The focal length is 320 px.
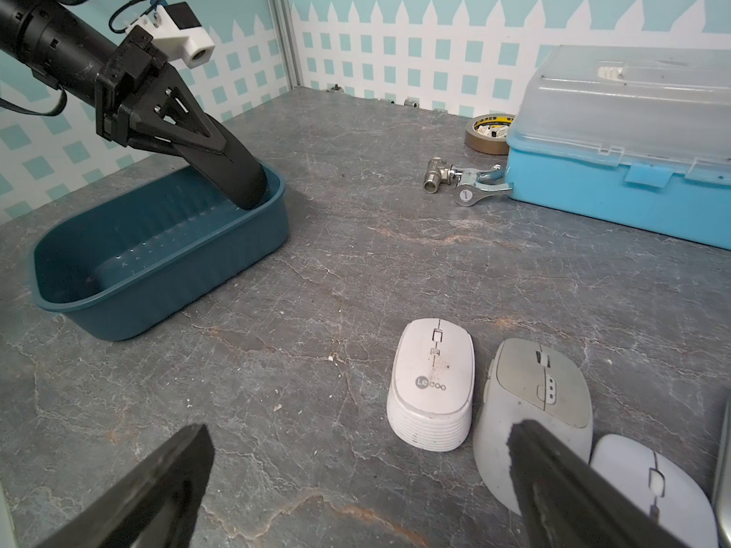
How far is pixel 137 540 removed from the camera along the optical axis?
0.08 metres

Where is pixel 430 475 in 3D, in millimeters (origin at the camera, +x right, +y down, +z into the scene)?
(43, 124, 214)

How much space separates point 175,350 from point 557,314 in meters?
0.35

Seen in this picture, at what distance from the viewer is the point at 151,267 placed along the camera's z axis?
11.02 inches

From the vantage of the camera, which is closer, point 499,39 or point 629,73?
point 629,73

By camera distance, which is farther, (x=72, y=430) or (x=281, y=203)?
(x=281, y=203)

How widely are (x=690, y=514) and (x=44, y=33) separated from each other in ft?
1.76

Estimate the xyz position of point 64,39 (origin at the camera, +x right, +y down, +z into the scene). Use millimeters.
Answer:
(-251, -182, 257)

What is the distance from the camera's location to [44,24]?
0.25 m

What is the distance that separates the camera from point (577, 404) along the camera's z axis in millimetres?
205

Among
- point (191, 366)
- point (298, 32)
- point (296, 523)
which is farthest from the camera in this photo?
point (298, 32)

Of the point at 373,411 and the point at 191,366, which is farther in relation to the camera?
the point at 191,366

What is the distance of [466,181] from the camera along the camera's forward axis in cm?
39.9

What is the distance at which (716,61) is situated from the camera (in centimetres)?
31.8

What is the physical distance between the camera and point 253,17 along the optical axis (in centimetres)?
72.5

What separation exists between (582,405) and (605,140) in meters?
0.25

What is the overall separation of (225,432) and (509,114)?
1.914 feet

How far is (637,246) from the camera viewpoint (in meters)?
0.34

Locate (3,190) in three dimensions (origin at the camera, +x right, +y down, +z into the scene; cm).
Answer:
(-60.4, -12.9, 51.7)

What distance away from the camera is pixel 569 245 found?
1.135 feet

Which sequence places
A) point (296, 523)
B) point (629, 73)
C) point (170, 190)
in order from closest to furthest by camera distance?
point (296, 523), point (629, 73), point (170, 190)

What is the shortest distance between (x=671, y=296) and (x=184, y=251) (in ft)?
1.46

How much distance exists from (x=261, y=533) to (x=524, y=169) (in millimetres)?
405
